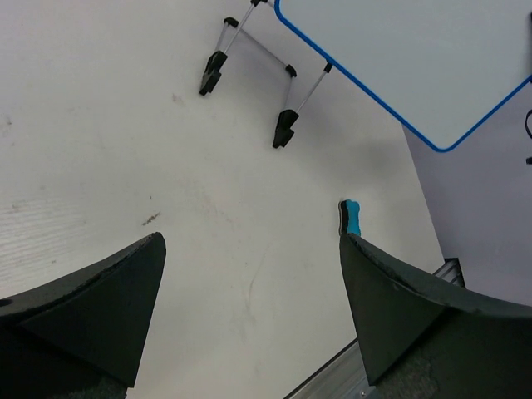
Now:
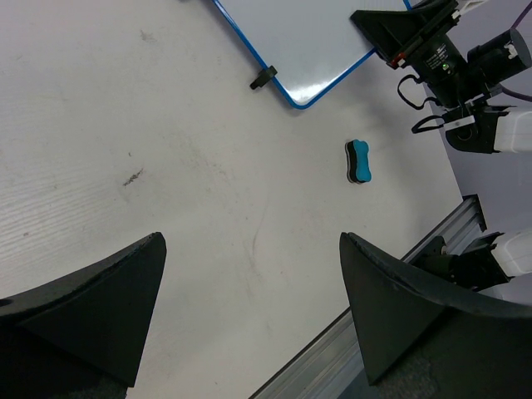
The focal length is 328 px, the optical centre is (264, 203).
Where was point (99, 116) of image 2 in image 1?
[129, 163]
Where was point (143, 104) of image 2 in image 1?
[167, 155]
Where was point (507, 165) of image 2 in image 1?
[485, 233]
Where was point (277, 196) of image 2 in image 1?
[275, 245]
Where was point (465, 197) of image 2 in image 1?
[446, 259]
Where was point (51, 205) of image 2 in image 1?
[78, 237]
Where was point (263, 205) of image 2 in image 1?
[261, 253]
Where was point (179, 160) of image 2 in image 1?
[192, 206]
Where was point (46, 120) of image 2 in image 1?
[85, 163]
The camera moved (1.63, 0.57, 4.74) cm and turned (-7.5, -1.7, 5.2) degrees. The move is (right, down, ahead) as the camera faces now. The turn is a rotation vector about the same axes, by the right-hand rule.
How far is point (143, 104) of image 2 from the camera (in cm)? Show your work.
In image 1: (167, 155)
Lens distortion: small
Corrected for the turn = (167, 155) rotated by (7.5, 1.7, -5.2) degrees = (169, 120)
Shift in x = 169 - 143 = 26 px
Pixels from centre = 169 - 264 = -95 px
Depth = (focal length × move right - pixels from centre × move ahead) / shift = (328 × 1.63 - (-95) × 4.74) / 26 = (534.64 - (-450.3)) / 26 = 984.94 / 26 = 37.9 cm
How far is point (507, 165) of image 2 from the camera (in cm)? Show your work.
In image 1: (485, 233)
Lens distortion: small
Corrected for the turn = (485, 233) rotated by (7.5, 1.7, -5.2) degrees = (499, 169)
Shift in x = 499 - 507 = -8 px, too small to triangulate
Depth by eye ≈ 73.9 cm
